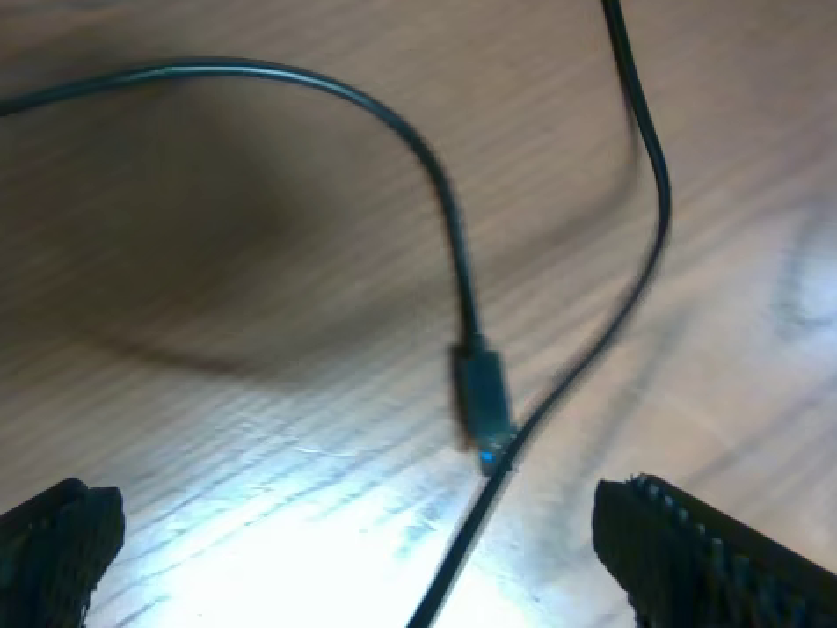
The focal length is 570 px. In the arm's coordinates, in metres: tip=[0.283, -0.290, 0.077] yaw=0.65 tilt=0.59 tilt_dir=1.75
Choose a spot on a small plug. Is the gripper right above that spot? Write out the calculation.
Small plug: pixel (482, 389)
Going straight down, the gripper lands at: (276, 437)
Offset right in the image ≈ 0.068 m
Offset up in the image ≈ 0.014 m
Image right, in the arm's axes = (cos(yaw), sin(yaw)) = (cos(0.65), sin(0.65)) = (0.796, 0.605)
Image up, in the arm's axes = (-sin(yaw), cos(yaw)) = (-0.605, 0.796)
Move = offset right × image right + offset up × image up = 0.068 × (0.796, 0.605) + 0.014 × (-0.605, 0.796) = (0.046, 0.052) m
Goal = tip + move = (0.283, -0.290) + (0.046, 0.052) = (0.329, -0.238) m
Distance to move = √(0.046² + 0.052²) = 0.069 m
Lined up (within 0.02 m)? 0.069 ≥ 0.02, so no
